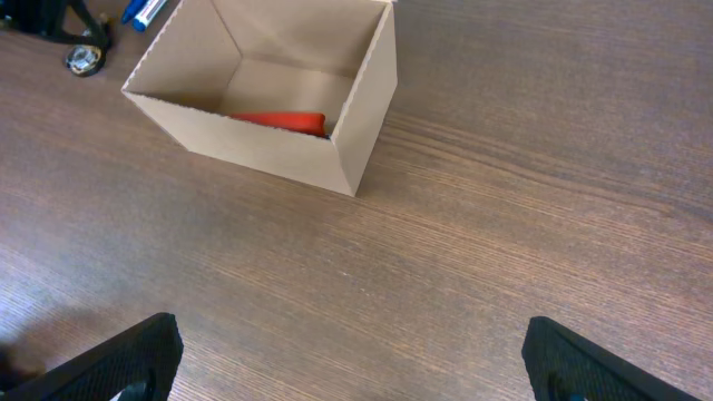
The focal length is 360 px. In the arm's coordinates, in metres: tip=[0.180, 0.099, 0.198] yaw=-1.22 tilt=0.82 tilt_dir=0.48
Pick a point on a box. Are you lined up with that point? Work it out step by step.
Box: at (246, 56)
Going straight down, the gripper lands at: (390, 340)
Gap right in the image: about -0.155 m
Gap up in the image: about 0.307 m
Image right, in the arm's axes = (cos(yaw), sin(yaw)) = (cos(-1.22), sin(-1.22)) = (0.344, -0.939)
Image up, in the arm's axes = (-sin(yaw), cos(yaw)) = (0.939, 0.344)
Move = gap right * image right + gap up * image up = -0.155 * (0.344, -0.939) + 0.307 * (0.939, 0.344) = (0.235, 0.251) m
New position = tip + move = (0.180, 0.099) + (0.235, 0.251) = (0.415, 0.350) m
Length of the move = sqrt(0.235^2 + 0.251^2) = 0.344 m
Lined up (within 0.02 m)? 0.344 >= 0.02, so no
